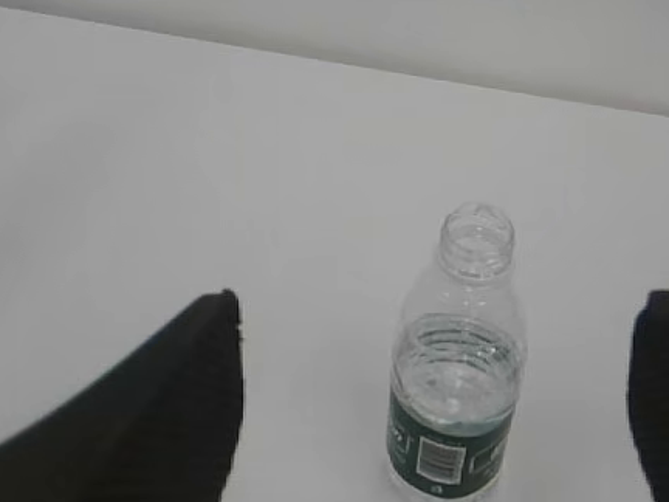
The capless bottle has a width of 5.7 centimetres.
